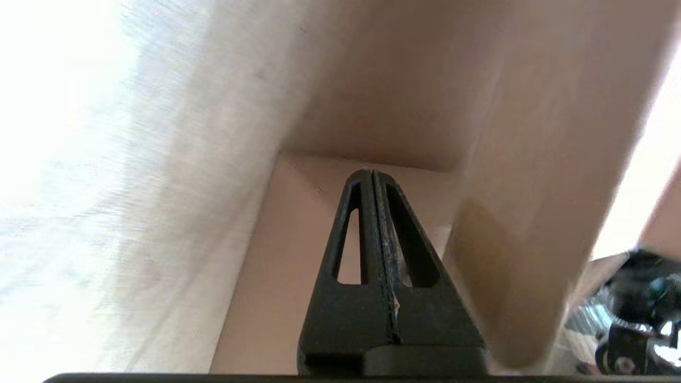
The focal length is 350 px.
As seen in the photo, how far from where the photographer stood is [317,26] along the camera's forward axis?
20.3 centimetres

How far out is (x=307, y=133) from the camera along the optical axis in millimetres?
236

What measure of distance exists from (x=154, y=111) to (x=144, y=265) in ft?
0.318

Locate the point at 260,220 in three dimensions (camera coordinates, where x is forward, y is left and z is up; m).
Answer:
(0.244, 0.054, -0.018)

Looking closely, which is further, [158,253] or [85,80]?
[158,253]

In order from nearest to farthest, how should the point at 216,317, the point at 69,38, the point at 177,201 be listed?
the point at 69,38, the point at 177,201, the point at 216,317

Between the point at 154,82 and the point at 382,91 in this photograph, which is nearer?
the point at 154,82

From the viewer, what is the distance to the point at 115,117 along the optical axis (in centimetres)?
16.1

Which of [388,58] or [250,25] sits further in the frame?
[388,58]

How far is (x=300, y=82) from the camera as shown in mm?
214

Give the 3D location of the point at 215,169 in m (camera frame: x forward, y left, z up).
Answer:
(0.208, 0.073, 0.016)

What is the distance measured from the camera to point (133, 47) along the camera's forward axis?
15.3 centimetres

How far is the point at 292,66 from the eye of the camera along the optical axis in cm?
20.6

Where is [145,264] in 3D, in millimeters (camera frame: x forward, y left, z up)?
(210, 117, -42)

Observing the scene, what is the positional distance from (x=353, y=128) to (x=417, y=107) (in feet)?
0.212

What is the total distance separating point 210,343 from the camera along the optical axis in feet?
0.939

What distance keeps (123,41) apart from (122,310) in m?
0.161

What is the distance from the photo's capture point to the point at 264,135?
0.217 meters

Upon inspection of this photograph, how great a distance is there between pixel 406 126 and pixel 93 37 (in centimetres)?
21.3

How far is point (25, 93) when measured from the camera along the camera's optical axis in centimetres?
13.8

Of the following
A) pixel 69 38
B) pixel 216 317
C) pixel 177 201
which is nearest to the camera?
pixel 69 38

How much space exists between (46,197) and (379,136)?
20.9 centimetres

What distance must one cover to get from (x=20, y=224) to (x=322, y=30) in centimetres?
18.4
